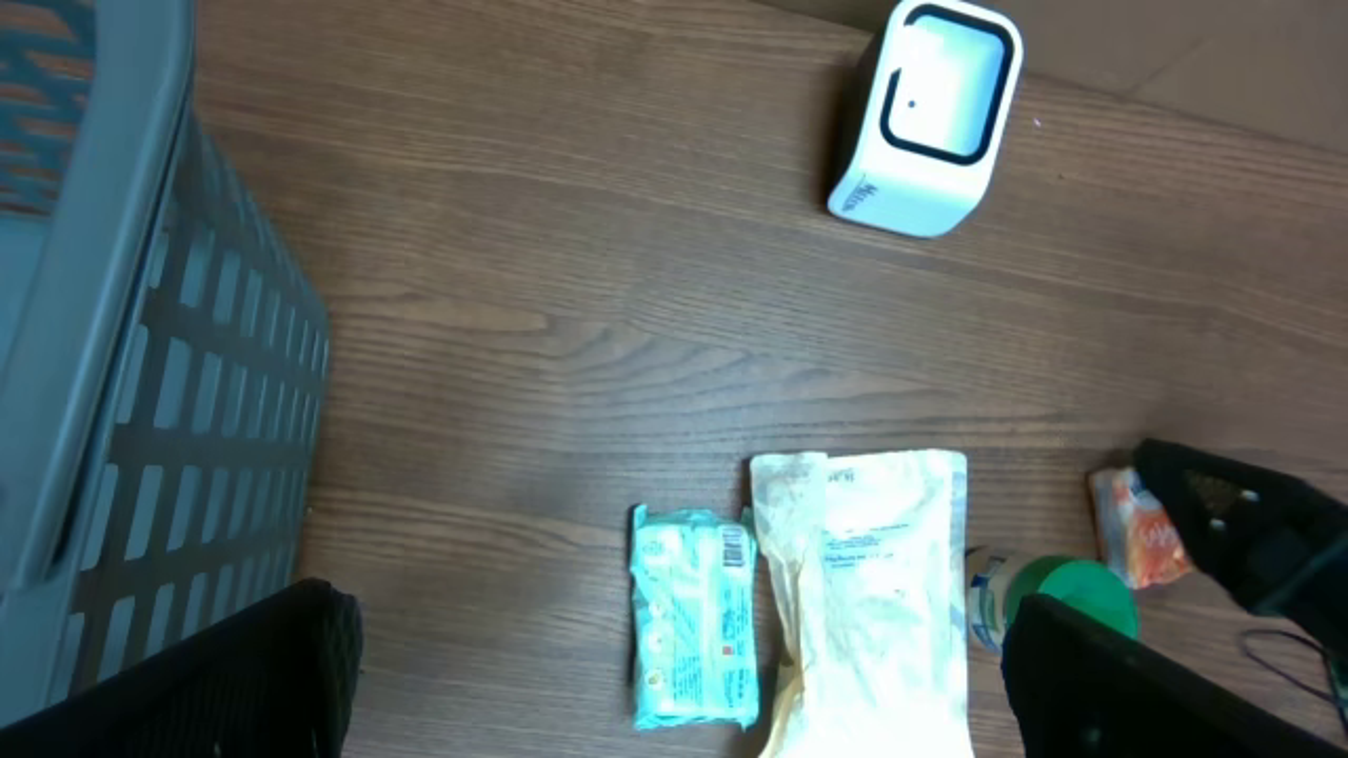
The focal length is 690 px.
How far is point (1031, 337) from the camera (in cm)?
48.6
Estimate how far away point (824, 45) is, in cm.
49.3
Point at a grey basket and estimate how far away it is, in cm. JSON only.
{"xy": [165, 318], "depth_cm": 18.3}
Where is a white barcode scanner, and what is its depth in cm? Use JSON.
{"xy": [938, 70], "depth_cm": 41.4}
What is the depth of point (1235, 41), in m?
0.460
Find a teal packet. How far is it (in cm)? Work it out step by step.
Position in the image: (696, 548)
Endpoints: (635, 616), (750, 616)
Size in the image = 750 - 635 = 115 px
True size ~ 6.7 cm
Depth = focal length * true size / size in the image = 690 * 6.7 / 115 = 40.2 cm
